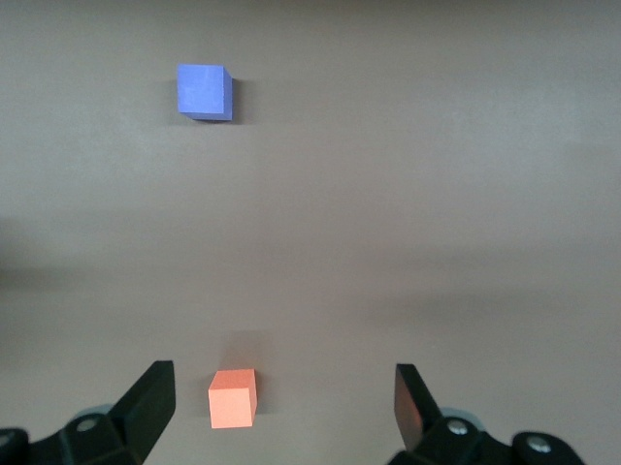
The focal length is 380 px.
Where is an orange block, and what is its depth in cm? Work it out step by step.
Position in the image: (234, 387)
Endpoints: (231, 370), (234, 428)
Apparent span = sqrt((234 - 231)**2 + (428 - 370)**2) = 58 px
True span ~ 8.4 cm
Depth = focal length * true span / apparent span = 380 * 8.4 / 58 = 55.0 cm
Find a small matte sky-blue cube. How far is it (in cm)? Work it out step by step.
Position in the image: (204, 84)
Endpoints: (178, 92), (232, 92)
Apparent span = 232 - 178 = 54 px
True span ~ 7.1 cm
Depth = focal length * true span / apparent span = 380 * 7.1 / 54 = 50.0 cm
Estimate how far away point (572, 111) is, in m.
0.560
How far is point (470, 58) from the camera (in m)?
0.544
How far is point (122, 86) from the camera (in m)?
0.533
